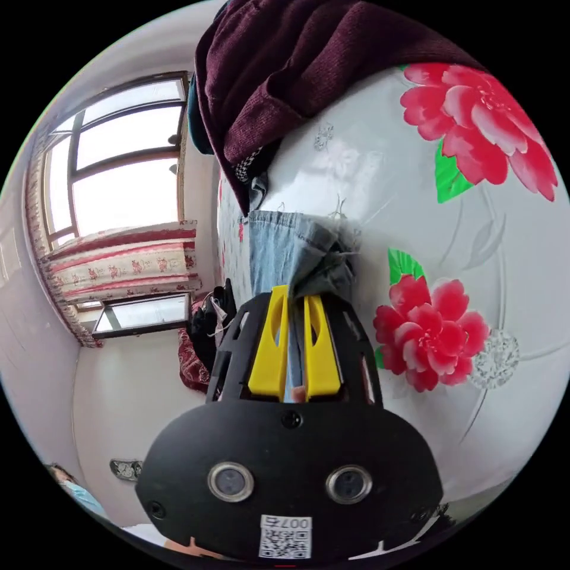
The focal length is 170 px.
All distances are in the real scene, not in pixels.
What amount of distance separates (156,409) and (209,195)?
2.840 metres

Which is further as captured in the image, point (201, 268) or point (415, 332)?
point (201, 268)

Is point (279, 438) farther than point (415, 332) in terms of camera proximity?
No

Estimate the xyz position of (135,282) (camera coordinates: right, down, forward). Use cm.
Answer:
(-199.5, -9.9, 167.8)

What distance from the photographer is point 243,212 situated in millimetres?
453

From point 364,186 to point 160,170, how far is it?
2.374 m

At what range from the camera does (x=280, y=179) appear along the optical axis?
0.265 metres

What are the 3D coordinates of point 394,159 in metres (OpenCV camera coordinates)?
(0.085, -0.103, 0.091)

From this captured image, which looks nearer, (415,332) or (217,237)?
(415,332)

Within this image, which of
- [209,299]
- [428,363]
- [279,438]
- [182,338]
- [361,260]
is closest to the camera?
[279,438]

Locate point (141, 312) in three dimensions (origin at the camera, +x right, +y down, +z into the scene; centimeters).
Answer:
(-228.8, 33.9, 203.0)

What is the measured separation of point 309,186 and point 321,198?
0.034 m

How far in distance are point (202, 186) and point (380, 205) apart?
200.0 centimetres

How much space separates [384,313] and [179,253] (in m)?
2.231

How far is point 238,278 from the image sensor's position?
0.721m

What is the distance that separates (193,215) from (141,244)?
0.748 m

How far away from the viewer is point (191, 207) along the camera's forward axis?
156.6cm

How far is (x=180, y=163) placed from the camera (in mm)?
1238

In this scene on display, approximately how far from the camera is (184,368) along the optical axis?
166.5 centimetres

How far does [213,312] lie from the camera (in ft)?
2.747

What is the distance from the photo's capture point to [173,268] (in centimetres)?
186.1

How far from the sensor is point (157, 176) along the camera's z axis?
4.431 ft

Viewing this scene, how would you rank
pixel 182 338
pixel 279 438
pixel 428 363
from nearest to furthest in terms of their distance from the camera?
1. pixel 279 438
2. pixel 428 363
3. pixel 182 338
